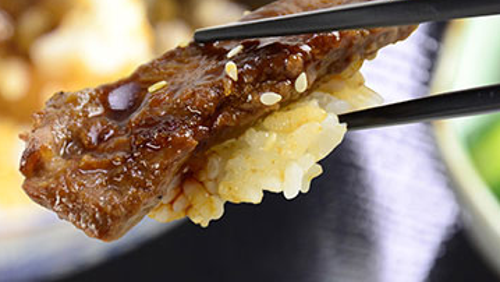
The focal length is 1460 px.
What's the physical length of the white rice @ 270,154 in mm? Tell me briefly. Probably 36 millimeters.
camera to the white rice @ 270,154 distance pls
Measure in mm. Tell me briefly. Maybe 212 millimeters.
